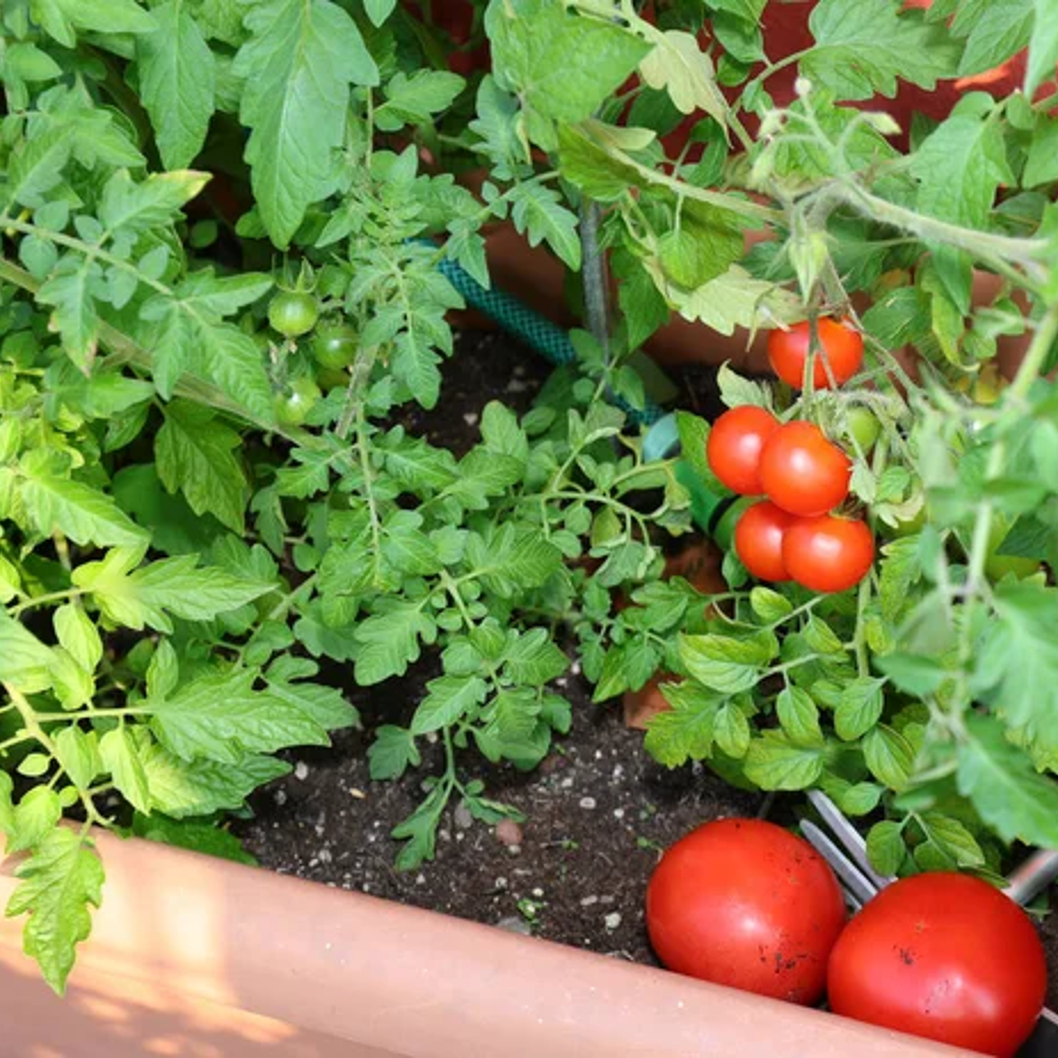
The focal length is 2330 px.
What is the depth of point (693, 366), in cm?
119.7
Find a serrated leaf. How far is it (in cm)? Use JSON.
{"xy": [1047, 675], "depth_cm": 65.8}
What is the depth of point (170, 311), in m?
0.85
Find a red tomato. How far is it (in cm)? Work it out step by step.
Position in the image: (746, 910)
Endpoints: (654, 871), (832, 944)
Size in the image = sqrt((832 - 654)**2 + (944 - 871)**2) = 192 px
True size ~ 8.0 cm
Depth = focal length * true size / size in the image = 2330 * 8.0 / 192 = 97.1 cm
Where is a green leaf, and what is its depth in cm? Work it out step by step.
Position in the image: (163, 590)
Endpoints: (74, 581), (270, 590)
Size in the image = sqrt((270 - 74)**2 + (590 - 581)**2) = 196 px
True size ~ 7.5 cm
Depth = focal length * true size / size in the image = 2330 * 7.5 / 196 = 89.2 cm
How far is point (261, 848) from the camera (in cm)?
107.2
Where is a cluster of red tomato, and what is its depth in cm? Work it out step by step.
Position in the image: (796, 471)
Endpoints: (794, 327), (796, 581)
Size in the image = sqrt((796 - 794)**2 + (581 - 327)**2) = 254 px
True size ~ 9.3 cm
Depth = focal length * true size / size in the image = 2330 * 9.3 / 254 = 85.3 cm
